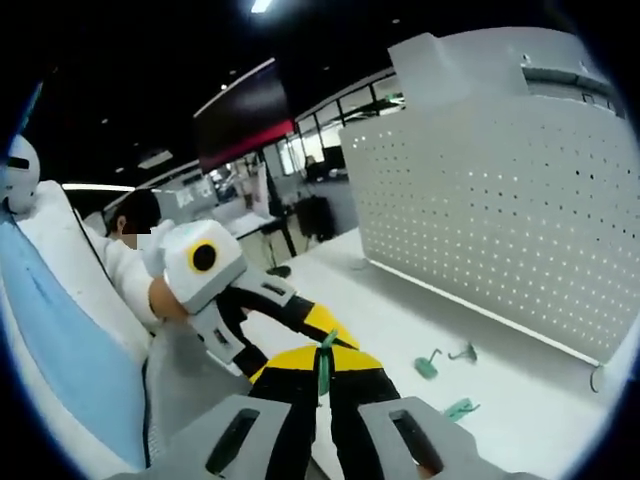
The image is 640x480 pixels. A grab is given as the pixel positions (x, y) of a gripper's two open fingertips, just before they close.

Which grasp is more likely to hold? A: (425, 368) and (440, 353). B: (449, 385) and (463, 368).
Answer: A

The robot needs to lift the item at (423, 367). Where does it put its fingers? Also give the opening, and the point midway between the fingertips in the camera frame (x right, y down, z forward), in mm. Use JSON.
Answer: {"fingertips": [[411, 363], [442, 362]], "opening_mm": 53, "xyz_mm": [162, 180, 268]}

